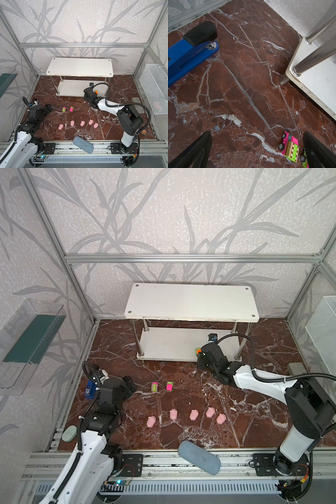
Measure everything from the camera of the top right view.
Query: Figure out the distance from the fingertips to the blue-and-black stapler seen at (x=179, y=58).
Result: Around 0.175 m, I'd say.
